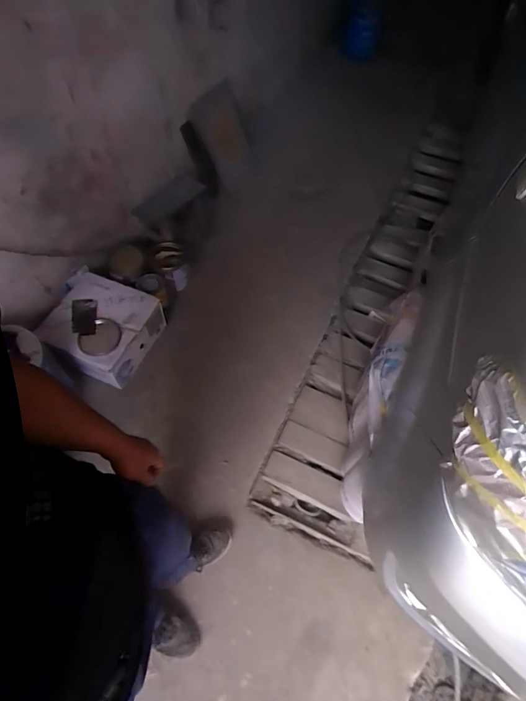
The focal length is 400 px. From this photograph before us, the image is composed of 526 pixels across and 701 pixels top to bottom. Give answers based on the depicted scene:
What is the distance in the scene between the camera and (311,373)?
1.612m

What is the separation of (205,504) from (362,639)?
60.9 cm

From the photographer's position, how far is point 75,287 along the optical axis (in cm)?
153.1

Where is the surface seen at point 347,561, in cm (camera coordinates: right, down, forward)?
(26.3, 66.0, 124.6)

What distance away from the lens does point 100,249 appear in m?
1.552

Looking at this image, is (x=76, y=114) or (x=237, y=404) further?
(x=237, y=404)

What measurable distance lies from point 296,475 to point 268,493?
117mm

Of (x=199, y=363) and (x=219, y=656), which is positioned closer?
(x=219, y=656)

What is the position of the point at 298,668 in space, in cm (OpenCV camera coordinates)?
(10.0, 90.6, 113.7)

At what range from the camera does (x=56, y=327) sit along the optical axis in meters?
1.432

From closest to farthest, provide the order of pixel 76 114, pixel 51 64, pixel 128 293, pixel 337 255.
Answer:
pixel 51 64 → pixel 76 114 → pixel 128 293 → pixel 337 255

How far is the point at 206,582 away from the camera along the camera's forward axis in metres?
1.207

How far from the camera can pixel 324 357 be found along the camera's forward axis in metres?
1.657

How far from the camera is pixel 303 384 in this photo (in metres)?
1.584

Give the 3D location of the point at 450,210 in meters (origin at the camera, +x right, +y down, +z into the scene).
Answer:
(0.785, -0.587, 1.674)

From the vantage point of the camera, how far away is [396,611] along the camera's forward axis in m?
1.203

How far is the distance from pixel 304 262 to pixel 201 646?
151.4 cm

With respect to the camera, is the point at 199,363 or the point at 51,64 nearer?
the point at 51,64

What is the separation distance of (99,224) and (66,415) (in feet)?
4.006

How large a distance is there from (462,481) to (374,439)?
1.667 ft

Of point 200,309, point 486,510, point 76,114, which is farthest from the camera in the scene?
point 200,309

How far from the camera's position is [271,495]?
53.97 inches

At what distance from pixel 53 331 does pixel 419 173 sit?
7.025 ft
